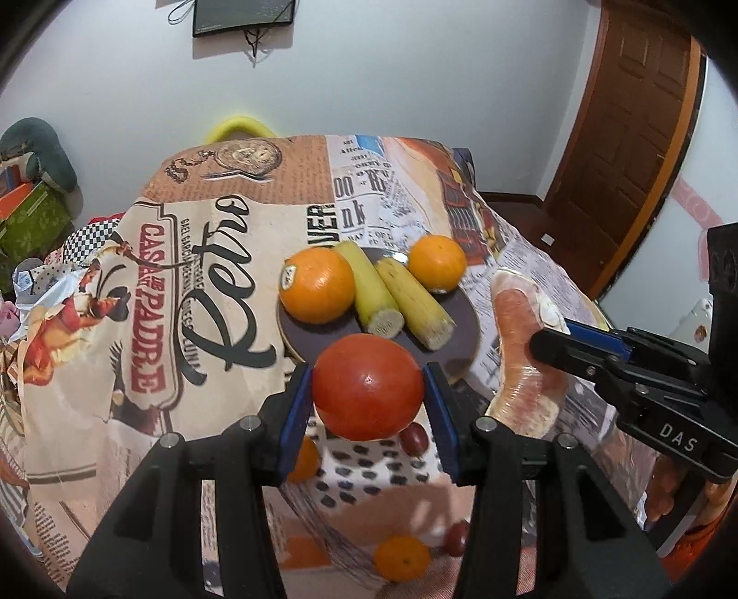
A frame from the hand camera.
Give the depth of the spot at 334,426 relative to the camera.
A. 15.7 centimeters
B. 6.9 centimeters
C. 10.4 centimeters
C
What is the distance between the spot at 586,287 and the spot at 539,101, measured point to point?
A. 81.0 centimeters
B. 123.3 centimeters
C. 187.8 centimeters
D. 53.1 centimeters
B
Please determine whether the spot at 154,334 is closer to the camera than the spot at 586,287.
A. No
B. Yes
B
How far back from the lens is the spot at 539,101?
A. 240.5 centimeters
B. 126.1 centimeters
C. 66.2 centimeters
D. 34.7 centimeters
B
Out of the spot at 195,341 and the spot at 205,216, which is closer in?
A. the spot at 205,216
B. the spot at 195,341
B
